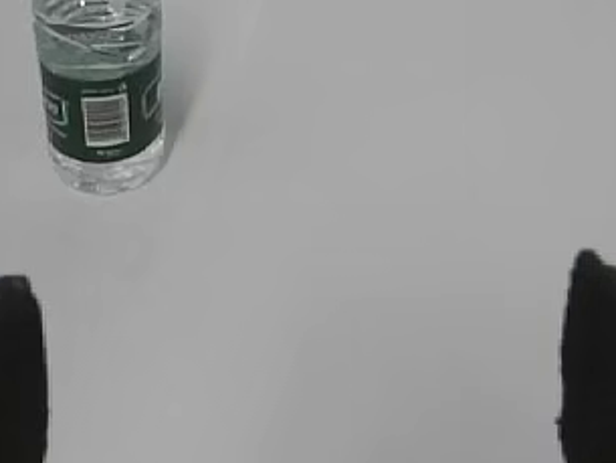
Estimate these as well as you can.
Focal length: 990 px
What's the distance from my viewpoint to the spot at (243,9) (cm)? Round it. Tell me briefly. Measured from the camera, the spot at (243,9) is 65 centimetres away.
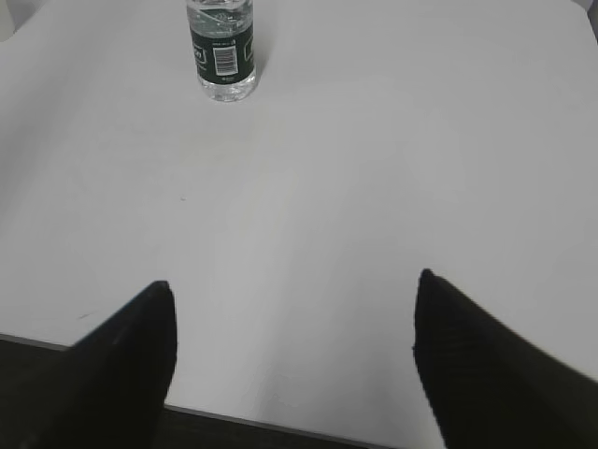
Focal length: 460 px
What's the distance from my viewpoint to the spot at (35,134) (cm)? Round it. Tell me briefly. Measured from the camera, the spot at (35,134) is 44 centimetres away.
